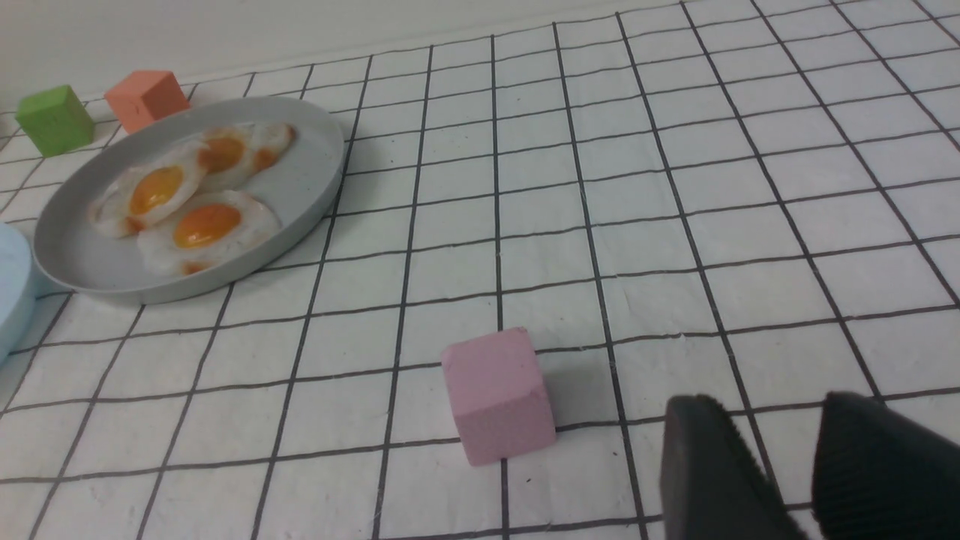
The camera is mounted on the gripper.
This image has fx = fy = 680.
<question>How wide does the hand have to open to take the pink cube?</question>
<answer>about 3.5 cm</answer>
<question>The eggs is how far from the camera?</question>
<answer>about 40.2 cm</answer>
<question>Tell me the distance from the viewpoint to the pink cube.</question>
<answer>about 24.3 cm</answer>
